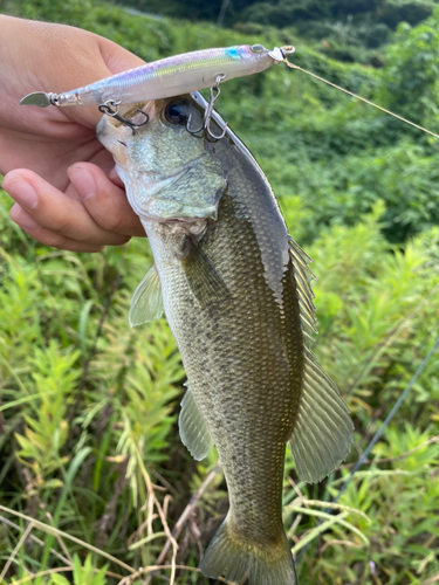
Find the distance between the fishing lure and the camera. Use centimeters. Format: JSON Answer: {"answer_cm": 21.7}
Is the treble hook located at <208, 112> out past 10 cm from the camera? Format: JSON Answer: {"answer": true}
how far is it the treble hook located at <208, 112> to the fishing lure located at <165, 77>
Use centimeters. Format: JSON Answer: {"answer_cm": 3.5}
